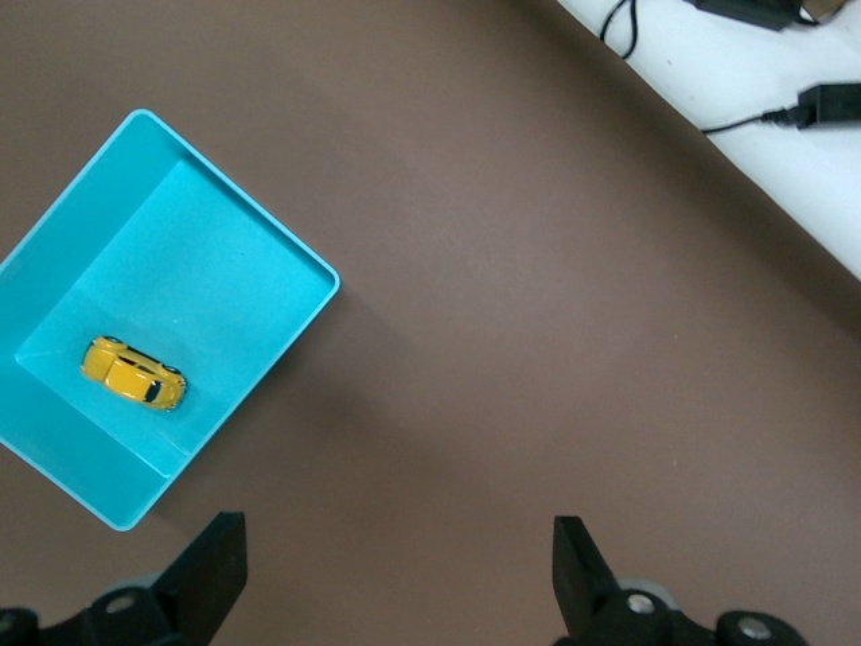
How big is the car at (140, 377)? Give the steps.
Real size ≈ 10.6 cm
Edges: (87, 351), (180, 398)
Apparent size = √((180 − 87)² + (398 − 351)²) = 104 px
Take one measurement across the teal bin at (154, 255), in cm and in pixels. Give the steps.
Real size ≈ 33.2 cm
Edges: (17, 453), (243, 191)
Apparent size = √((243 − 17)² + (453 − 191)²) = 346 px
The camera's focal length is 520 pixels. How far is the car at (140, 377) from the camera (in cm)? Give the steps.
Depth = focal length × real size / apparent size = 520 × 10.6 / 104 = 53.0 cm
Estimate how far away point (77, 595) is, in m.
0.59
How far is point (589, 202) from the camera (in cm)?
59.4
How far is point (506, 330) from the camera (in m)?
0.60
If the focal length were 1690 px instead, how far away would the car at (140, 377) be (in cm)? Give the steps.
Depth = focal length × real size / apparent size = 1690 × 10.6 / 104 = 172.2 cm
